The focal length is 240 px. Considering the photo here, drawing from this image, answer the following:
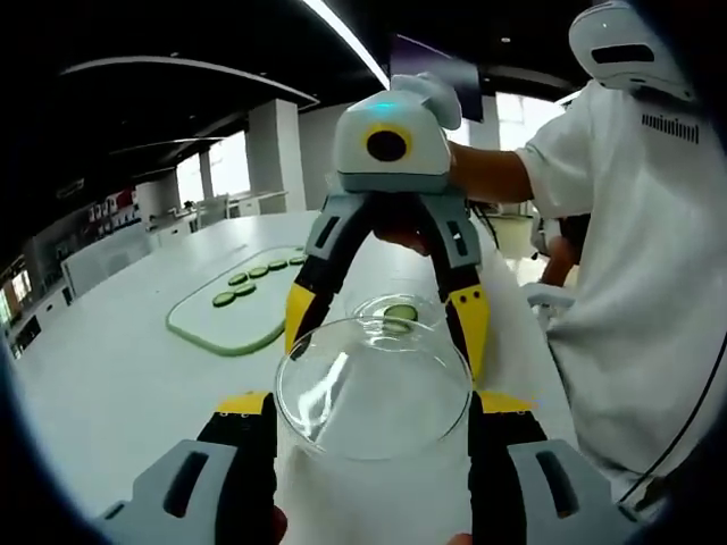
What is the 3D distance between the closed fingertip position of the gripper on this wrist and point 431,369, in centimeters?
4.3

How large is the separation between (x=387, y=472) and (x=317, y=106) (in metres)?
5.979

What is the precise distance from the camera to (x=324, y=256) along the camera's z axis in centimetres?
16.0

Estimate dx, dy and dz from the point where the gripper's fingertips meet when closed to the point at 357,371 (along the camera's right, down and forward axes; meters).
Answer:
(-0.006, 0.009, 0.018)

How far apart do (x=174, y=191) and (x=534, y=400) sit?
8092mm

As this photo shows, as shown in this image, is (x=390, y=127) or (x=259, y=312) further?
(x=259, y=312)

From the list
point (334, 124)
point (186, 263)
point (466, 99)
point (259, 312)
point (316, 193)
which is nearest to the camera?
point (259, 312)

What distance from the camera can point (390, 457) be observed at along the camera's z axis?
3.53 inches

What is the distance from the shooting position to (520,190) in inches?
9.50

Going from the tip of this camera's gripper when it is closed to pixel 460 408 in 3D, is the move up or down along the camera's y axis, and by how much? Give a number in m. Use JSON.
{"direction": "down", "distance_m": 0.019}

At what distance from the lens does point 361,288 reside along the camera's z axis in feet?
0.960

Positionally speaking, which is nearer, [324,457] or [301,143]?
[324,457]

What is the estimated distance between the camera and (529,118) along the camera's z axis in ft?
10.607

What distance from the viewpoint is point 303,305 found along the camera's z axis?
0.151 metres

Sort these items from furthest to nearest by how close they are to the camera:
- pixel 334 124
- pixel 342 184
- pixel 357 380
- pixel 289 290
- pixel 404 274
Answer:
pixel 334 124 > pixel 404 274 > pixel 289 290 > pixel 342 184 > pixel 357 380

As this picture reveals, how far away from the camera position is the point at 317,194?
5242 millimetres

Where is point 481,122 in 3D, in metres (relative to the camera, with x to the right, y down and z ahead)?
(0.567, -0.795, 0.951)

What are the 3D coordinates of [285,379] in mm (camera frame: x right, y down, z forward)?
(-49, 60, 123)

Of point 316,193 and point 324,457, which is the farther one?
point 316,193

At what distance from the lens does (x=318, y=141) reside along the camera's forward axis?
185.64 inches

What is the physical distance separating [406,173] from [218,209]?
287.6 centimetres

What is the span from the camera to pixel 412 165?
13.5 cm

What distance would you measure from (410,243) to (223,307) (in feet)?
0.774

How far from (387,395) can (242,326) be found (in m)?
0.172

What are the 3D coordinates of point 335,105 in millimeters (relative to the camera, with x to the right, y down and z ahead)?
(-784, -3833, 4326)

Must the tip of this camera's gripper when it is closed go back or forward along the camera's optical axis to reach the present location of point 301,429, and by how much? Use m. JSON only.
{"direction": "back", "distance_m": 0.027}

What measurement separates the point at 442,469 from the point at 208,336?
0.784ft
